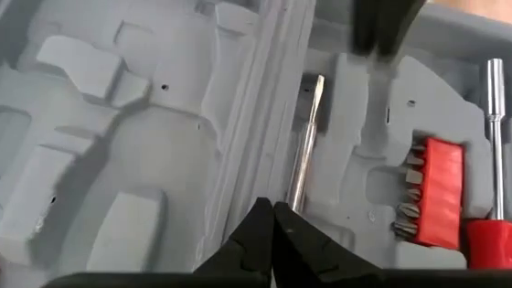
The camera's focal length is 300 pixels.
To guard the red-handled driver against a sideways collision with the thin metal shaft, on which side of the red-handled driver should a bumper go, right or left? left
If you cut the photo vertically between the red-handled driver and the thin metal shaft, would the thin metal shaft be on the right-hand piece? no
